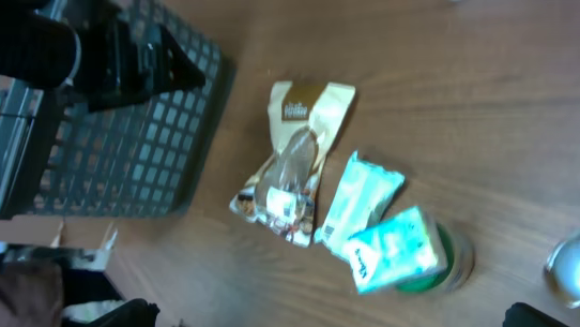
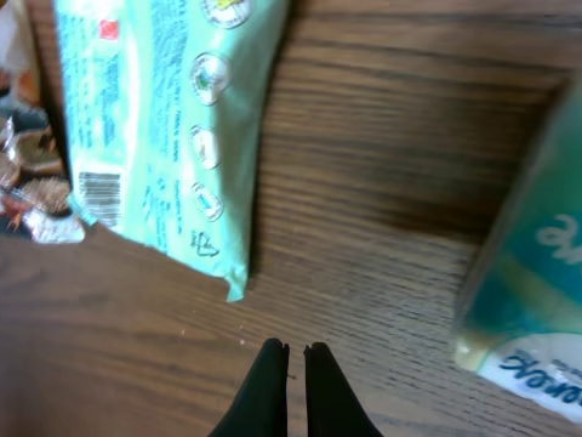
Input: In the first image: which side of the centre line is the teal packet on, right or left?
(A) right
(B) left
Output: (A)
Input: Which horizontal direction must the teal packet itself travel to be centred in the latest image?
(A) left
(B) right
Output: (B)
